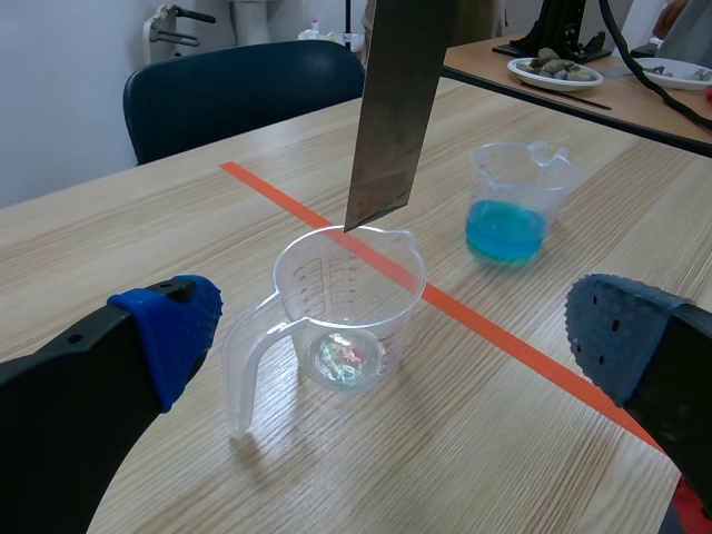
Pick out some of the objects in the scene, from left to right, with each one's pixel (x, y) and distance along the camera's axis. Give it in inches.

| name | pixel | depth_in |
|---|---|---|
| dark blue chair | [176, 106] | 24.3 |
| clear plastic measuring cup | [345, 303] | 13.3 |
| blue liquid | [496, 229] | 15.7 |
| clear plastic measuring cup | [520, 190] | 14.3 |
| gray stone | [546, 55] | 33.7 |
| gray stone | [553, 67] | 32.5 |
| orange tape strip | [557, 374] | 12.6 |
| black monitor stand | [557, 26] | 38.7 |
| white plate | [562, 86] | 31.8 |
| gray stone | [574, 76] | 32.8 |
| white plate | [680, 70] | 36.5 |

